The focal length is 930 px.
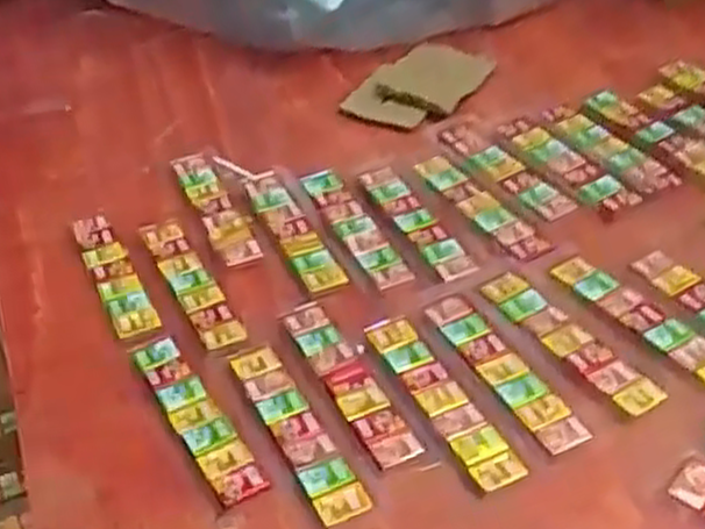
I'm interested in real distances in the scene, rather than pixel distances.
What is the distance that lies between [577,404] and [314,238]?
192mm

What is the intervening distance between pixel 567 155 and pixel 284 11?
0.257 meters

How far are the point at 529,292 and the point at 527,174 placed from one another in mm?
114

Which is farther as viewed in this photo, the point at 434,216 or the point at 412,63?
the point at 412,63

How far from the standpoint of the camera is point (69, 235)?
0.594 meters

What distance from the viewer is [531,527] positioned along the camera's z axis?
44.3 cm

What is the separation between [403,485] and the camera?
0.456 metres

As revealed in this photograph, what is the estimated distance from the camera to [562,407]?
0.491 metres

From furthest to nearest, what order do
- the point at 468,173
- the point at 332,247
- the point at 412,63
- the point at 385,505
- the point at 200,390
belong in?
the point at 412,63
the point at 468,173
the point at 332,247
the point at 200,390
the point at 385,505

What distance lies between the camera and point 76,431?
0.486m

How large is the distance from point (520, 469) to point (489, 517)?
0.031 metres

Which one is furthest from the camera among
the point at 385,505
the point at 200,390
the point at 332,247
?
the point at 332,247

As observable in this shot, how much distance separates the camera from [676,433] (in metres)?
0.478

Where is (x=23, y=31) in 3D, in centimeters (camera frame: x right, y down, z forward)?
(-29.7, -21.1, 82.9)

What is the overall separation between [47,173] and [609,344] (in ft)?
1.351

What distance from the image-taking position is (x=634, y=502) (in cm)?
45.3

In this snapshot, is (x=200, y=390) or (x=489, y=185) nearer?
(x=200, y=390)

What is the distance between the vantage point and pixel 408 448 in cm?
46.8

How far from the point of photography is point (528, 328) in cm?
53.4

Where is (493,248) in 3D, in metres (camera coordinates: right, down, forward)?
(0.087, -0.010, 0.588)

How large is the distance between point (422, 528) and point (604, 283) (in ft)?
0.660

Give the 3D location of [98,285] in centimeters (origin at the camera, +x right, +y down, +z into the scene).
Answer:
(-15.4, 1.3, 55.4)

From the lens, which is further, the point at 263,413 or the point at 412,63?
the point at 412,63
